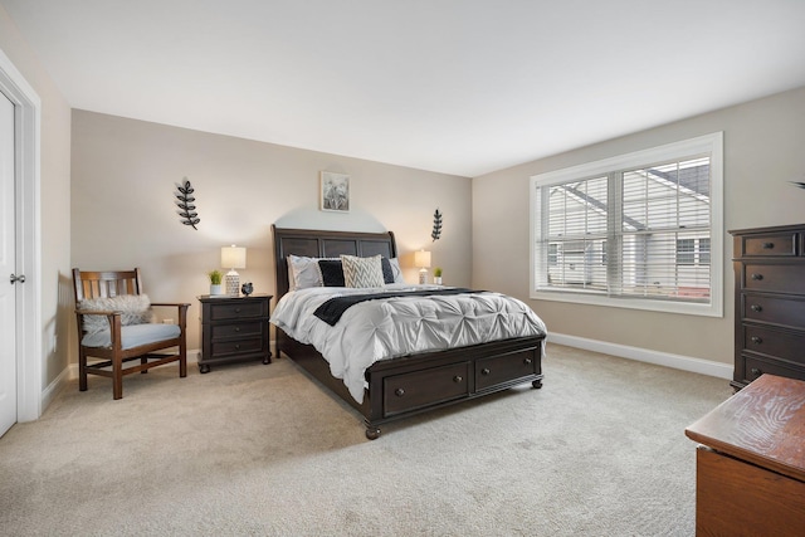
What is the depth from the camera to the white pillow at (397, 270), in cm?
466.4
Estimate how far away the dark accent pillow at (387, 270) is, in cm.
450.0
